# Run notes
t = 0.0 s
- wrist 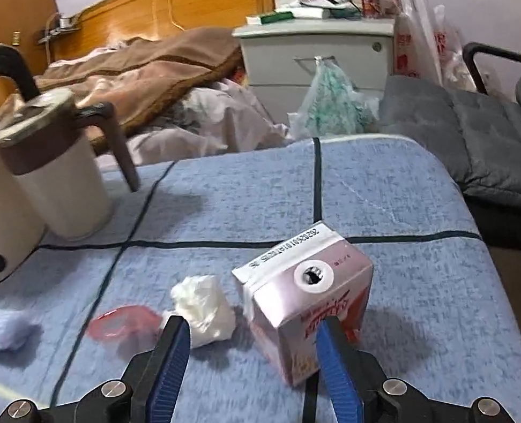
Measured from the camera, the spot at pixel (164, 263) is two hundred forty-five millimetres away.
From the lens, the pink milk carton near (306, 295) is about one hundred twenty-three millimetres away.
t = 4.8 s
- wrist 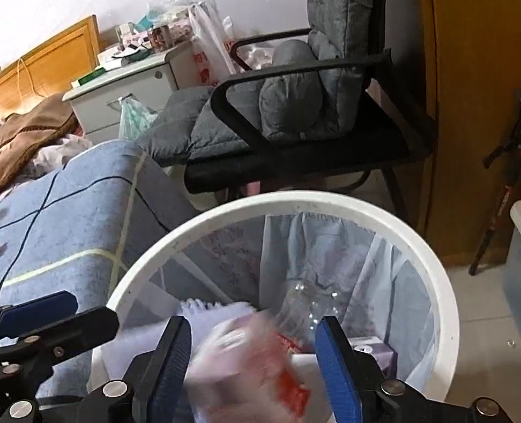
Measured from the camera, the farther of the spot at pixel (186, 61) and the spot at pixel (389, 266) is the spot at pixel (186, 61).
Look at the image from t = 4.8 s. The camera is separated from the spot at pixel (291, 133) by five hundred sixty-one millimetres.
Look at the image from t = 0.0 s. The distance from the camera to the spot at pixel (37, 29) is one thousand four hundred twenty-five millimetres.
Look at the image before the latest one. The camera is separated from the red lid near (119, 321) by one hundred seventy-five millimetres.
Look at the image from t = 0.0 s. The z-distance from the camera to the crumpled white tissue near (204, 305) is one hundred seventy-four millimetres.
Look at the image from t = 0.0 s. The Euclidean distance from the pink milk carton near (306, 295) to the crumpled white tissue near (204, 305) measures seventy-three millimetres.
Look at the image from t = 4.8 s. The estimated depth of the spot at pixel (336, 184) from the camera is one thousand one hundred eight millimetres.
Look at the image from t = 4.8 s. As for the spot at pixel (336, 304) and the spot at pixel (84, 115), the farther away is the spot at pixel (84, 115).
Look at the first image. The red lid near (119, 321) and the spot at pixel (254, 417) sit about ninety-five millimetres from each other.
